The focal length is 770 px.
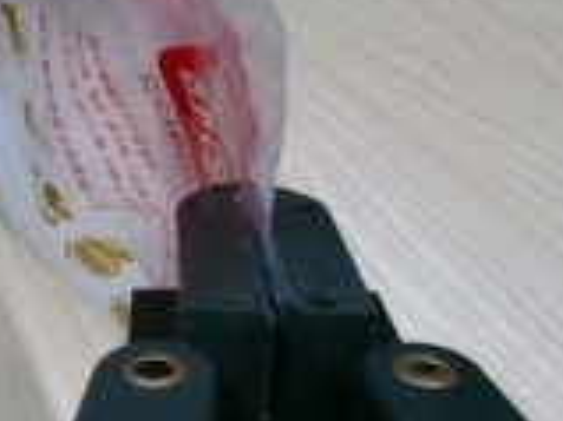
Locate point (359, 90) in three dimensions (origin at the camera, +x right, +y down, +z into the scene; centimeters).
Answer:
(4.0, -6.5, 42.1)

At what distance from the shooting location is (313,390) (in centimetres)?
8.1

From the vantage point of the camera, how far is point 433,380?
0.243ft

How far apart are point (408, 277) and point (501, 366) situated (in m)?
0.052

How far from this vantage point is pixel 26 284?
1.062 feet

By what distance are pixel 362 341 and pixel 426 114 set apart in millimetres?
340

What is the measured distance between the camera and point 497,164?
38.6 cm

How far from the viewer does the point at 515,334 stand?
320 millimetres

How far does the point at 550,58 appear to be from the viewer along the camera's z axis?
446mm

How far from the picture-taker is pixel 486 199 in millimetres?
370

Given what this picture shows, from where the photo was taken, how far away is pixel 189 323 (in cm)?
8.1

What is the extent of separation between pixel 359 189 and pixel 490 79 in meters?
0.113

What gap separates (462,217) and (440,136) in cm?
5.5

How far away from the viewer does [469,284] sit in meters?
0.335

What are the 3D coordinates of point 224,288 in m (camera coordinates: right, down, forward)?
(-0.006, 0.009, 0.085)

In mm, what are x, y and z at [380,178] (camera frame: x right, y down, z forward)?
(46, -15, 377)

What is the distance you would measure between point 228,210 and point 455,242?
25.8 centimetres

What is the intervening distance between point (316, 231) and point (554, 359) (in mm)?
242
